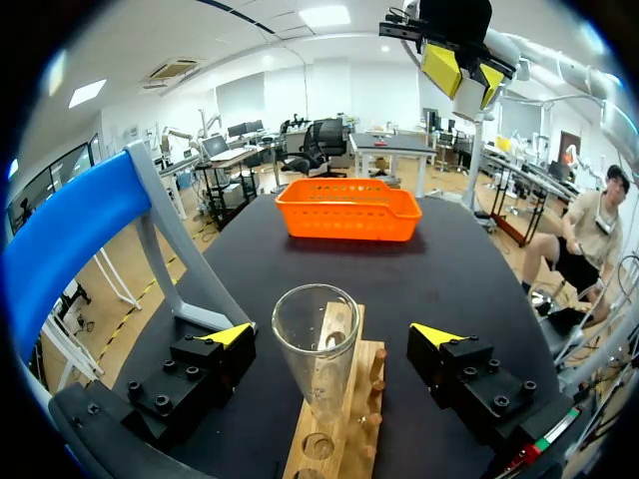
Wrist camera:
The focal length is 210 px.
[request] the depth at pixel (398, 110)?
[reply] 394.9 centimetres
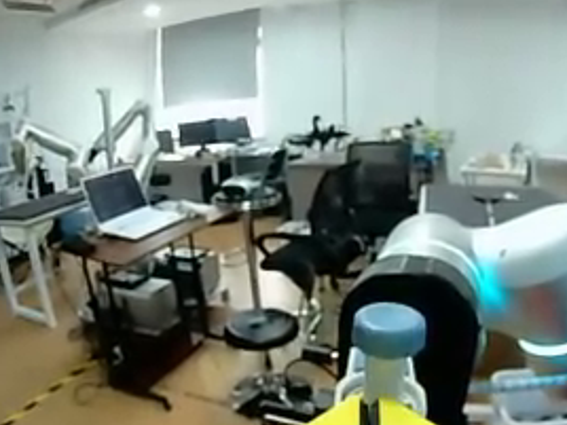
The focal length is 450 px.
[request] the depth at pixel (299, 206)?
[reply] 383.9 centimetres
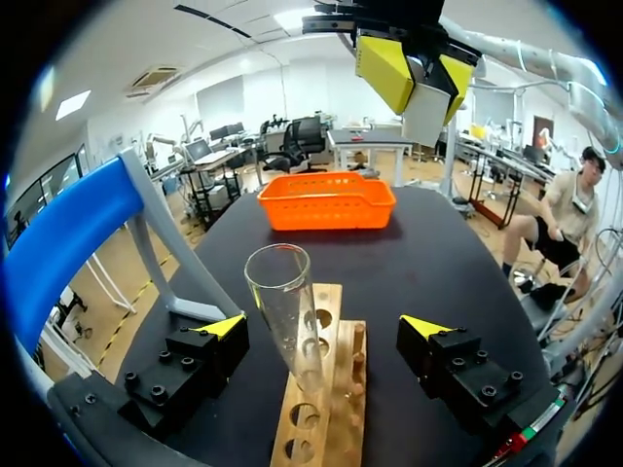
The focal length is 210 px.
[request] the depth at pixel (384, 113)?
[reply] 412.9 centimetres
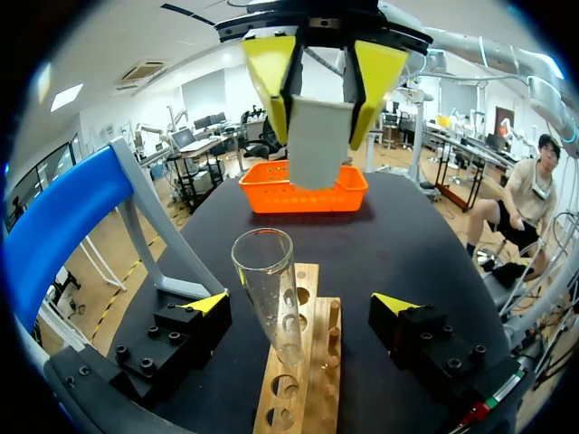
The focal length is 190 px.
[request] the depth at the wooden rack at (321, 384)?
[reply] 15.1 centimetres
